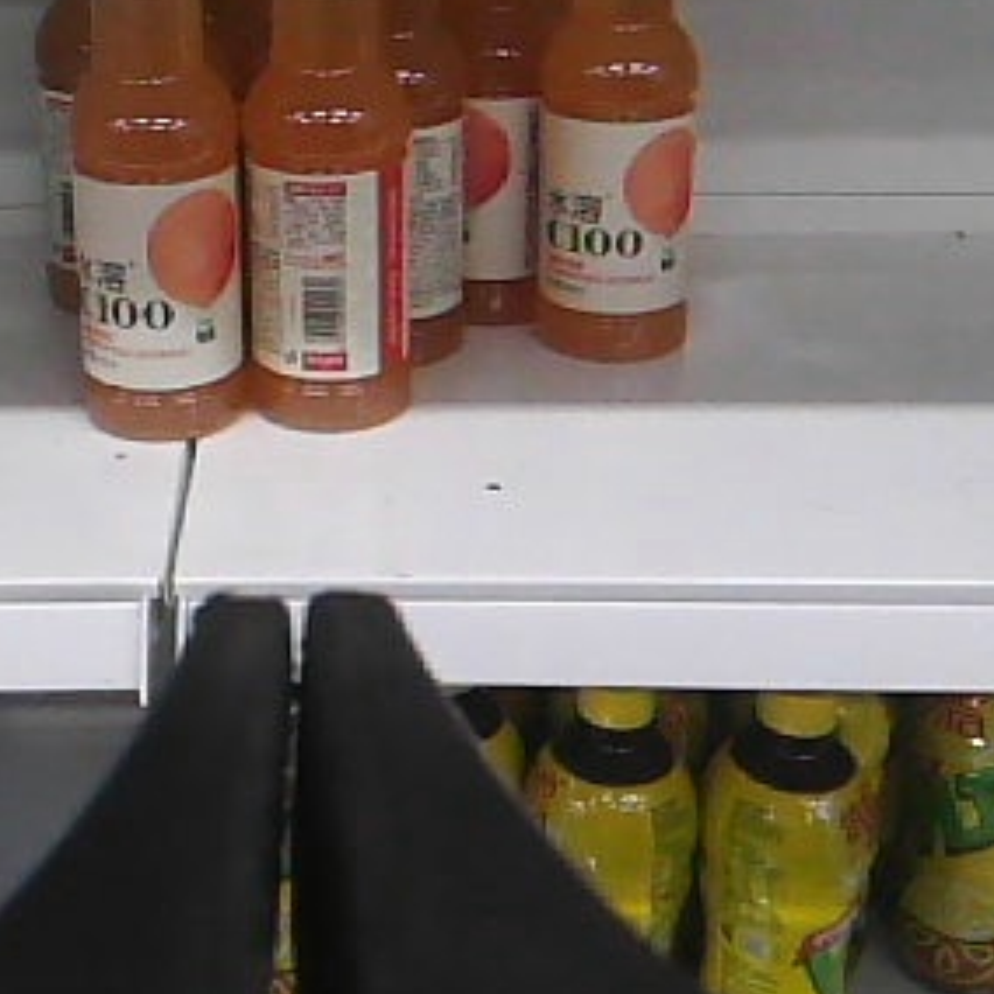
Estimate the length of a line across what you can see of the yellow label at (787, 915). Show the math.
Physical size ≈ 5.6 cm
Endpoints: (706, 907), (856, 922)
Apparent size = √((856 − 706)² + (922 − 907)²) = 151 px
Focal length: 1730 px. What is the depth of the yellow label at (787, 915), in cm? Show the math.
Distance from the camera = focal length × physical size / apparent size = 1730 × 5.6 / 151 = 64.2 cm
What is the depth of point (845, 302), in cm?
78.0
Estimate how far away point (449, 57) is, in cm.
68.8
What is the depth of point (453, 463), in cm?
64.3
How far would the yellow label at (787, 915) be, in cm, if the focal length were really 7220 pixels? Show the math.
Distance from the camera = focal length × physical size / apparent size = 7220 × 5.6 / 151 = 267.8 cm
